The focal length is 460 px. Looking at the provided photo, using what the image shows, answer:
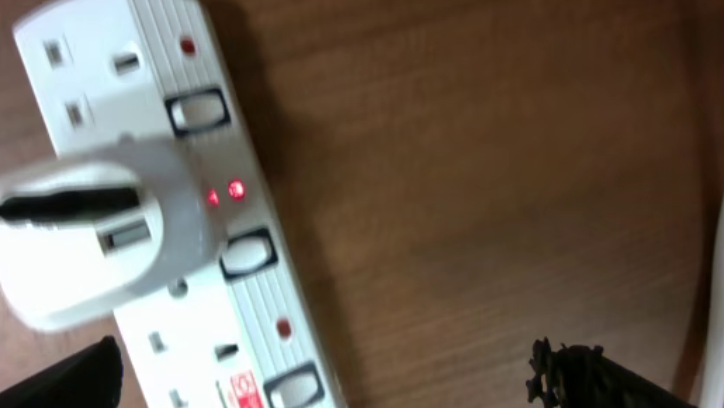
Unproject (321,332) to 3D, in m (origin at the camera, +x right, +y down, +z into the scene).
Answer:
(-0.017, 0.054, 0.190)

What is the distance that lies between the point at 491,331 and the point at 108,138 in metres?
0.167

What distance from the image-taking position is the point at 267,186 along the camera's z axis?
0.181 m

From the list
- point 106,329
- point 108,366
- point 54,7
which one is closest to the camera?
point 108,366

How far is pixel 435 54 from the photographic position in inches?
7.44

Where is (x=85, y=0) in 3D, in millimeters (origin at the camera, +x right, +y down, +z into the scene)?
(-98, -72, 154)

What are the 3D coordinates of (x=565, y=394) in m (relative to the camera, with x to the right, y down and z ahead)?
(0.041, 0.039, 0.095)

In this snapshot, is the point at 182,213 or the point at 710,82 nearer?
the point at 182,213

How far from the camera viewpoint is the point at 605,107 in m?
0.195

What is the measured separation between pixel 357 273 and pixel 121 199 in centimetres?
9.9

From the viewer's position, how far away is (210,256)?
139 mm

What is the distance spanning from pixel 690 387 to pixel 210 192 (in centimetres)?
21.5

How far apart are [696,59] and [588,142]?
58mm

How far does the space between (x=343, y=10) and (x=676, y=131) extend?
0.149 m

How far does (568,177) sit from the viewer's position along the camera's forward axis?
194 mm

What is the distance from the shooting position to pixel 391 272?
0.191 meters

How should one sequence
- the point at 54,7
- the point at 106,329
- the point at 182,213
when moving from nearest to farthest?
the point at 182,213 → the point at 54,7 → the point at 106,329

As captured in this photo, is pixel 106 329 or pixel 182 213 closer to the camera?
pixel 182 213

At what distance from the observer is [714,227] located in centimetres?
19.9

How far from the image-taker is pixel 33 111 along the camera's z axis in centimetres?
18.0

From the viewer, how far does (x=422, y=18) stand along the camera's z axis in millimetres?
188

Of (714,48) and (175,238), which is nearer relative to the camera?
(175,238)

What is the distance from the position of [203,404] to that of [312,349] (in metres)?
0.044
